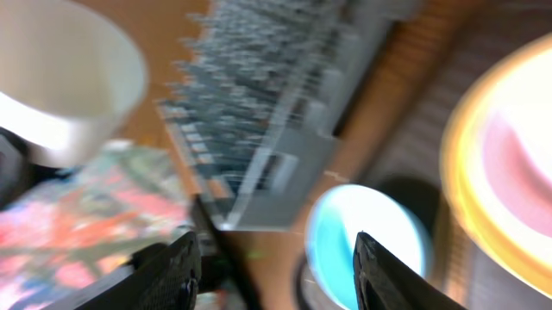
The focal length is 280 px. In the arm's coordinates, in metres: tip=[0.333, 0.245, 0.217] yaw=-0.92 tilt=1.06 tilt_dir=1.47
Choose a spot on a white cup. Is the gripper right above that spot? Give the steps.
White cup: pixel (70, 119)
Going straight down, the gripper lands at: (479, 233)
Error right in the image: about -0.179 m
Error up in the image: about 0.084 m
Image right, in the arm's axes = (cos(yaw), sin(yaw)) = (cos(-0.92), sin(-0.92)) = (0.606, -0.796)
Image up, in the arm's axes = (-sin(yaw), cos(yaw)) = (0.796, 0.606)
Move = error right * image right + error up * image up = -0.179 * (0.606, -0.796) + 0.084 * (0.796, 0.606) = (-0.042, 0.193) m
Target = tip + move = (0.333, 0.245) + (-0.042, 0.193) = (0.291, 0.438) m
Distance to move = sqrt((-0.042)^2 + 0.193^2) = 0.198 m
Lined up (within 0.02 m)? 0.198 >= 0.02, so no
